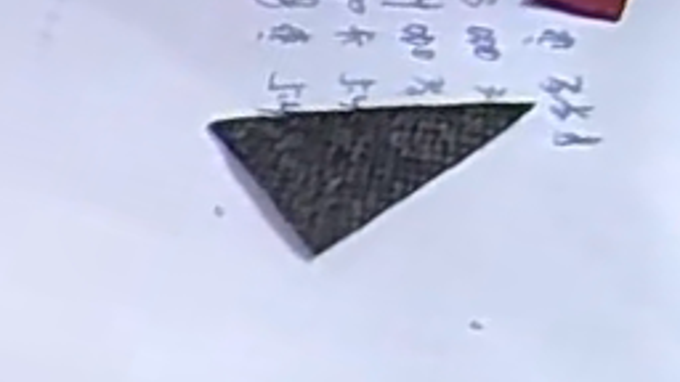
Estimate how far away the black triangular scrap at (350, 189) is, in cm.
18.8
